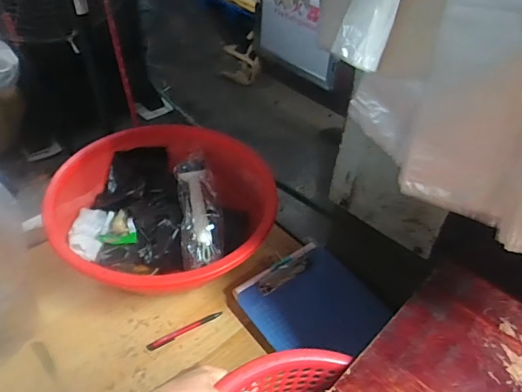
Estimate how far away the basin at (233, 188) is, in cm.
85.3
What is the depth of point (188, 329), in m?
0.756
